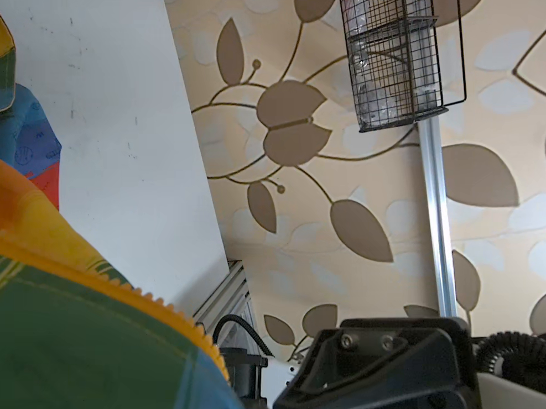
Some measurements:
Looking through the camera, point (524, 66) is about 60 centimetres away.
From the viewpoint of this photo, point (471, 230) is 68 centimetres away.
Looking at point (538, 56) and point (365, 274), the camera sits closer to point (538, 56).
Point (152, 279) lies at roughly 54 centimetres from the camera.
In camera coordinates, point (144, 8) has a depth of 60 centimetres.
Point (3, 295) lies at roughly 7 centimetres from the camera.
